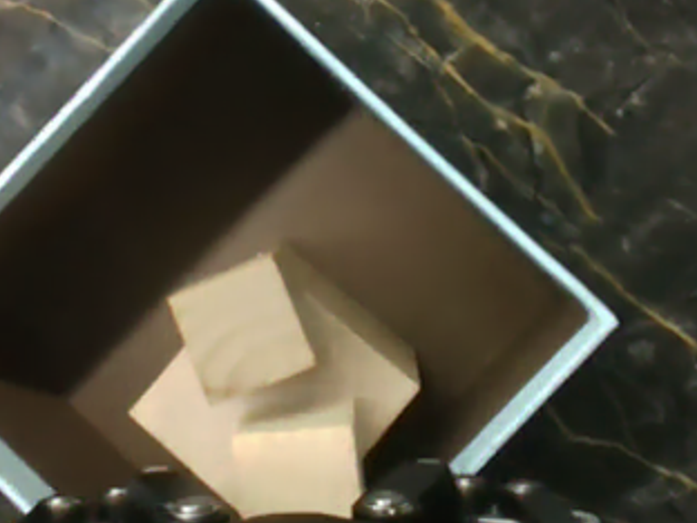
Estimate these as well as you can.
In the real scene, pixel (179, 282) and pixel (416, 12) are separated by twelve centimetres, point to point.
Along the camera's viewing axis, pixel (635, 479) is thirty-four centimetres out.
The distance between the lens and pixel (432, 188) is thirty-three centimetres.
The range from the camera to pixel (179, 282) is thirty-four centimetres.
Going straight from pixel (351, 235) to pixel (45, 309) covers eleven centimetres.
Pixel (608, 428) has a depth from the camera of thirty-four centimetres.
